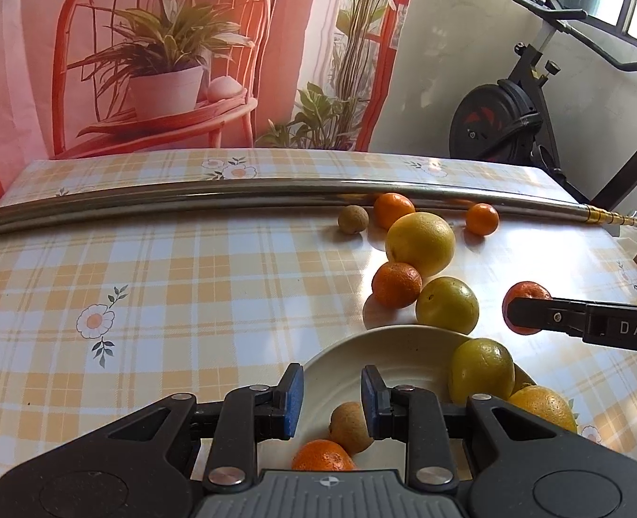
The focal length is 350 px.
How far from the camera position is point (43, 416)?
0.15 metres

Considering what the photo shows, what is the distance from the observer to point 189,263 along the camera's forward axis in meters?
0.27

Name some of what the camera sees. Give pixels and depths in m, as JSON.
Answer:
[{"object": "orange-yellow fruit", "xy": [542, 406], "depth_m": 0.157}, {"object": "green-yellow citrus", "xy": [482, 371], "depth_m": 0.184}, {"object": "cream plate", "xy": [384, 352], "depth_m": 0.216}, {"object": "long steel pole", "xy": [242, 195], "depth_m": 0.320}, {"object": "exercise bike", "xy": [516, 115], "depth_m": 1.052}, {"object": "brown kiwi", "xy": [350, 427], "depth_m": 0.163}]

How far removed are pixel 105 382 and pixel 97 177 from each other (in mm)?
273

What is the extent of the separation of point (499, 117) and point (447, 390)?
1261mm

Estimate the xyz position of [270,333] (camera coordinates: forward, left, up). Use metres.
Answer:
(0.237, 0.033, -0.050)

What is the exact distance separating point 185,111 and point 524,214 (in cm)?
57.9

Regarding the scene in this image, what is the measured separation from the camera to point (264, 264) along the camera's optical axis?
0.933ft

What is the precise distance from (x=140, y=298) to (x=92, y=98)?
0.41m

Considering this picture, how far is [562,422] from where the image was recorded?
0.478 ft

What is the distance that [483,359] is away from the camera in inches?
7.38

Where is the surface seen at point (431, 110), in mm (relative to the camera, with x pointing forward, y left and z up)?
(1453, -507, 688)

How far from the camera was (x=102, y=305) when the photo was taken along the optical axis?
228 mm

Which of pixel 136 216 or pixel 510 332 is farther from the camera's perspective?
pixel 136 216

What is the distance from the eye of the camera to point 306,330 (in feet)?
0.80

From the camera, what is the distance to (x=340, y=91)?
34.18 inches

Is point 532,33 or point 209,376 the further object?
point 532,33

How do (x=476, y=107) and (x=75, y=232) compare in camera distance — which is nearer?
(x=75, y=232)
